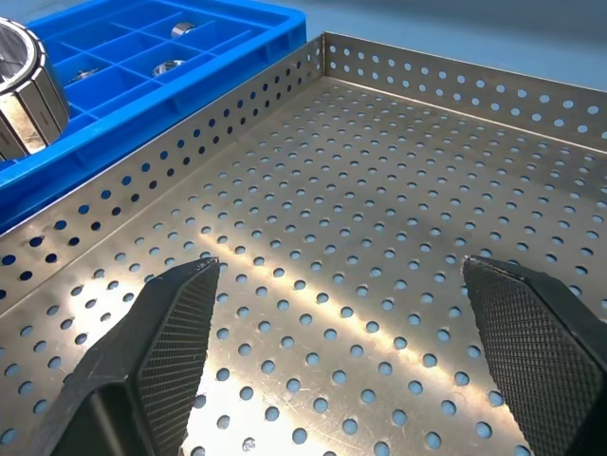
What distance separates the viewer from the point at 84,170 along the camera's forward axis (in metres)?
0.245

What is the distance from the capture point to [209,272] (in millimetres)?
90

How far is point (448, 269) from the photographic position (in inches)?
8.85

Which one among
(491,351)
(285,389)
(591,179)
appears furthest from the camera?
(591,179)

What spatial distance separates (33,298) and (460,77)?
1.179ft

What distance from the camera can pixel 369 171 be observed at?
0.954ft

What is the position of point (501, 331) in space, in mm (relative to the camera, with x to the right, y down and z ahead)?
(46, 23, 83)

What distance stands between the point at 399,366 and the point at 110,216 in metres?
0.210

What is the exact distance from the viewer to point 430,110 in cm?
34.0

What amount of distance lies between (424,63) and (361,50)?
0.062 metres

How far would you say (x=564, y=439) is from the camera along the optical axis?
6.4cm

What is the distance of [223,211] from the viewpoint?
27.3 centimetres

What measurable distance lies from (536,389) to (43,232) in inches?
10.03

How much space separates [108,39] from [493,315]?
0.538 metres

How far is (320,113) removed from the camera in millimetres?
351

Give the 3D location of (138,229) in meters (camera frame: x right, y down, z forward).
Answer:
(-0.113, 0.001, 0.266)

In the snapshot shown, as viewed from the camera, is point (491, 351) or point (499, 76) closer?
point (491, 351)

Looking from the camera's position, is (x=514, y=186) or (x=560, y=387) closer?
(x=560, y=387)

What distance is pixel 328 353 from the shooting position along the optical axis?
198mm

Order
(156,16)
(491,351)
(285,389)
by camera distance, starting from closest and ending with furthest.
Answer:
(491,351), (285,389), (156,16)

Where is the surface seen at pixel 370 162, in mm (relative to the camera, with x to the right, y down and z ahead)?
(57, -51, 296)

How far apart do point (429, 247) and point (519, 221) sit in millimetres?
65

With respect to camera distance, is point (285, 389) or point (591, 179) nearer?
point (285, 389)
